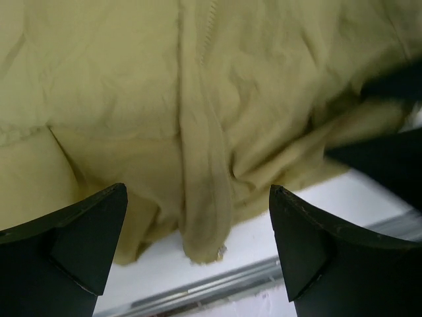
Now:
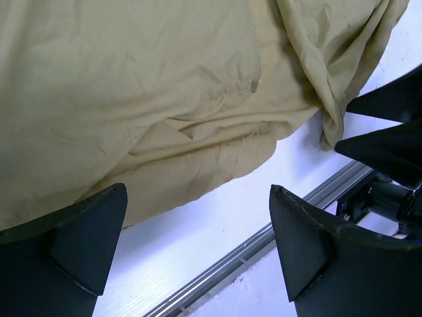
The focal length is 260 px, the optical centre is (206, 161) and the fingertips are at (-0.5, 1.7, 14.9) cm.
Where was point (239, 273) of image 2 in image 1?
[264, 288]
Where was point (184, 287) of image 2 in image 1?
[205, 283]
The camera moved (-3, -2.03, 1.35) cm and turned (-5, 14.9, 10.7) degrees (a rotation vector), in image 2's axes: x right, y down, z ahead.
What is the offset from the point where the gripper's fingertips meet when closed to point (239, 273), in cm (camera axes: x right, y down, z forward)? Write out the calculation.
Match in image 1: (264, 288)
Lens distortion: small
Without the rotation = (264, 288) rotated by (5, -14.9, -10.7) degrees = (214, 252)
Parallax in x = 214 - 239 = -25 px
Pixels from centre = 214 - 206 = 8 px
Depth = (focal length * move right - pixels from centre * move ahead) / parallax = (260 * (-3) - 8 * 1.35) / (-25) = (-780 - 10.8) / (-25) = -790.8 / (-25) = 31.6 cm
Right of the camera = (x - centre x) * depth / focal length = (239 - 206) * 31.6 / 260 = 4.0 cm
Down from the camera = (y - centre y) * depth / focal length = (273 - 161) * 31.6 / 260 = 13.6 cm
From the fingertips = (right, down, depth) - fingertips = (4.0, 13.6, 31.6) - (-0.5, 1.7, 14.9) = (4.5, 11.9, 16.7) cm
Would closing now pinch that exact spot? no
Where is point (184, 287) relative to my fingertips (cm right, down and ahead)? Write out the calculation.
Match in image 1: (205, 283)
Lens distortion: small
Without the rotation = (205, 283) rotated by (5, -14.9, -10.7) degrees = (158, 263)
Parallax in x = 158 - 184 = -26 px
Pixels from centre = 158 - 206 = -48 px
Depth = (focal length * move right - pixels from centre * move ahead) / parallax = (260 * (-3) - (-48) * 1.35) / (-26) = (-780 - (-64.8)) / (-26) = -715.2 / (-26) = 27.5 cm
Right of the camera ≈ -2.3 cm
Down from the camera ≈ 13.5 cm
From the fingertips = (right, down, depth) - fingertips = (-2.3, 13.5, 27.5) - (-0.5, 1.7, 14.9) = (-1.8, 11.8, 12.6) cm
Would closing now pinch that exact spot? no
